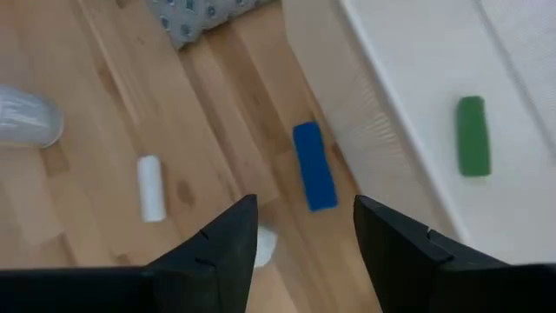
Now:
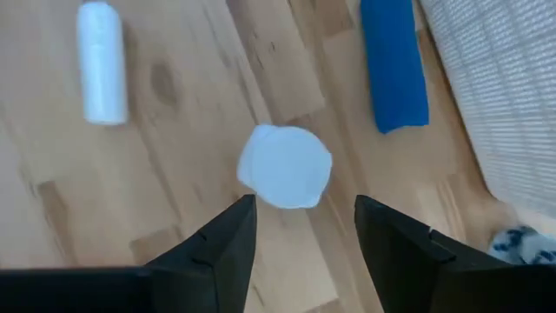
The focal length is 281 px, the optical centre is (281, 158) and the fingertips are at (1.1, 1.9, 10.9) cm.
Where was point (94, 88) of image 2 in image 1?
[148, 203]
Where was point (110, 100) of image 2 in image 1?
[156, 208]
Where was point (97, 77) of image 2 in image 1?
[149, 197]
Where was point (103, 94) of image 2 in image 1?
[153, 206]
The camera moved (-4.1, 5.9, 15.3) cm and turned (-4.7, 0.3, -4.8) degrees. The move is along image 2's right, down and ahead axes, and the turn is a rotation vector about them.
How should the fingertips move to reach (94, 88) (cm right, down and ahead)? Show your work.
Match in image 1: (148, 203)
Lens distortion: small
Without the rotation = (148, 203) rotated by (4.7, -0.3, 4.8) degrees = (145, 168)
Parallax in y = 168 − 88 = 80 px
Pixels from centre = 168 − 158 = 10 px
Depth = (focal length × move down − pixels from centre × move ahead) ÷ parallax = (281 × 5.9 − 10 × 15.3) ÷ 80 = (1657.9 − 153) ÷ 80 = 1504.9 ÷ 80 = 18.8 cm
Right of the camera ≈ -12.6 cm
Down from the camera ≈ -4.8 cm
Offset = (right, down, depth) − fingertips = (-12.6, -4.8, 18.8) − (1.1, 1.9, 10.9) = (-13.7, -6.7, 7.9) cm
Is that point where the fingertips would close? no
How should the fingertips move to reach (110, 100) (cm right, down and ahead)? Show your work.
Match in image 1: (156, 208)
Lens distortion: small
Without the rotation = (156, 208) rotated by (4.7, -0.3, 4.8) degrees = (153, 174)
Parallax in y = 174 − 100 = 74 px
Pixels from centre = 174 − 158 = 16 px
Depth = (focal length × move down − pixels from centre × move ahead) ÷ parallax = (281 × 5.9 − 16 × 15.3) ÷ 74 = (1657.9 − 244.8) ÷ 74 = 1413.1 ÷ 74 = 19.1 cm
Right of the camera = (x − centre x) × depth ÷ focal length = (110 − 281) × 19.1 ÷ 281 = -11.6 cm
Down from the camera = (y − centre y) × depth ÷ focal length = (100 − 158) × 19.1 ÷ 281 = -3.9 cm
Offset = (right, down, depth) − fingertips = (-11.6, -3.9, 19.1) − (1.1, 1.9, 10.9) = (-12.7, -5.8, 8.2) cm
Is that point where the fingertips would close? no
